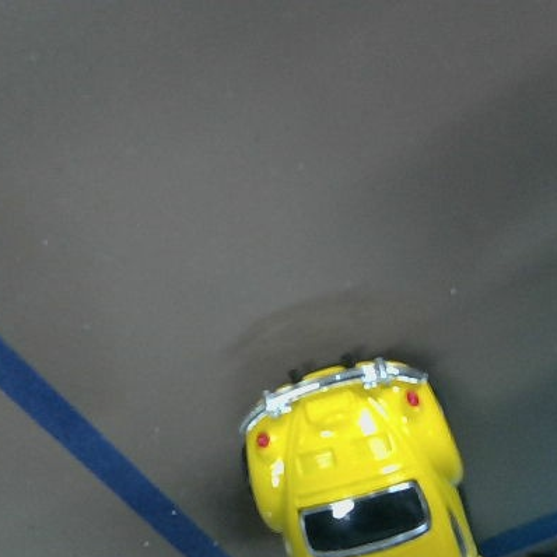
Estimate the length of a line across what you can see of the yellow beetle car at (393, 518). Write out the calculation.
Real size ≈ 4.0 cm
Endpoints: (286, 546), (461, 501)
Size in the image = √((461 - 286)² + (546 - 501)²) = 181 px
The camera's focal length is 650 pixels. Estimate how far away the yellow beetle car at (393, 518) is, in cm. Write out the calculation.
Depth = focal length × real size / size in the image = 650 × 4.0 / 181 = 14.4 cm
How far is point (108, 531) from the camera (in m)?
0.177
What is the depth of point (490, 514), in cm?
17.9
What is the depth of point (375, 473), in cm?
13.2
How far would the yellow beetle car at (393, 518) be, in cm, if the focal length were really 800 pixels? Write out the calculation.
Depth = focal length × real size / size in the image = 800 × 4.0 / 181 = 17.7 cm
